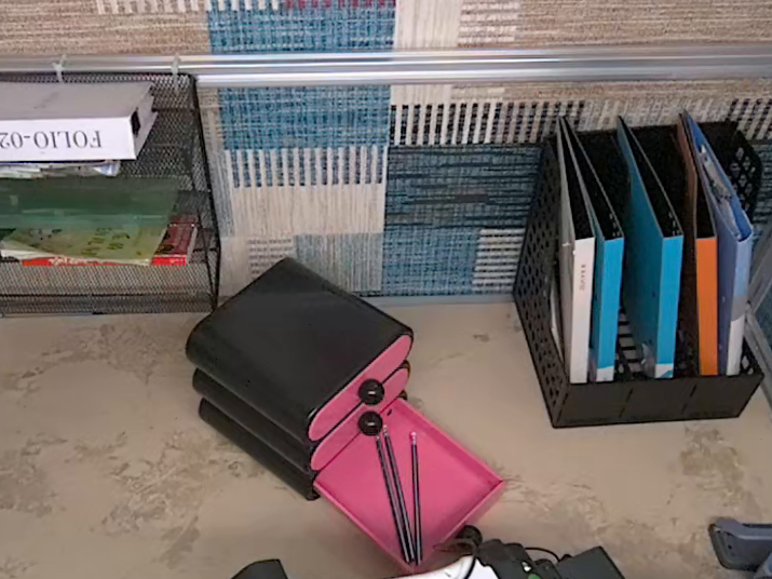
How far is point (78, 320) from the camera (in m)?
1.230
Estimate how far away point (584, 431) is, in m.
1.091
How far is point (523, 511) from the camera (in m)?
1.011
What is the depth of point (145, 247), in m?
1.023
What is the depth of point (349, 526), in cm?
96.0
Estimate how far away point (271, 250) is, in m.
1.193
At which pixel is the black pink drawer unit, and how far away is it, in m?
(316, 402), 0.884 m
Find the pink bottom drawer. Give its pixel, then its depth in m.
(456, 482), 1.019 m
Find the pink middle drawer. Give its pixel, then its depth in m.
(343, 432), 0.949 m
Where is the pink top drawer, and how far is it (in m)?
(370, 377), 0.924 m
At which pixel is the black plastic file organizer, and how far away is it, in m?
(625, 293), 0.920 m
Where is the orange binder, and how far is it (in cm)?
(699, 278), 91.9 cm
